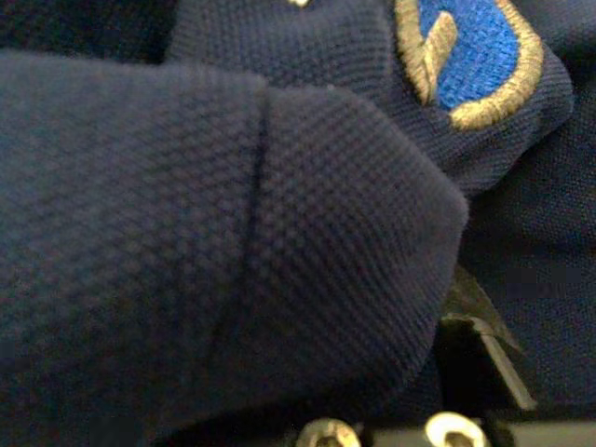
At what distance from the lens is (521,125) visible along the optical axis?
0.070 m

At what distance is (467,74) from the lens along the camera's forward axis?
6.7 cm

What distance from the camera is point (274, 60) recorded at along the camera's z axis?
57 millimetres

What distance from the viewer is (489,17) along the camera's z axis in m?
0.070

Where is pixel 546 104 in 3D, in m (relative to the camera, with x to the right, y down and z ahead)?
(0.048, -0.022, 0.072)

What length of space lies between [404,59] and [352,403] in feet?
0.184

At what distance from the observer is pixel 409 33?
6.2 cm

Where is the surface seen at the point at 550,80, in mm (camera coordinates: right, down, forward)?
(48, -26, 72)

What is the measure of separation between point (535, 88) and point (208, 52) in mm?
60

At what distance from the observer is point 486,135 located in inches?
2.67

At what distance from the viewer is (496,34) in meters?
0.070

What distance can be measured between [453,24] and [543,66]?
2.0 centimetres

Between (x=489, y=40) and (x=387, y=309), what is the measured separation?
53 mm

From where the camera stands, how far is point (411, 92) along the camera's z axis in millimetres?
64

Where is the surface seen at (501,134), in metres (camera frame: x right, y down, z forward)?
(0.037, -0.015, 0.069)

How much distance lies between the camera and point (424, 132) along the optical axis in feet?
0.214
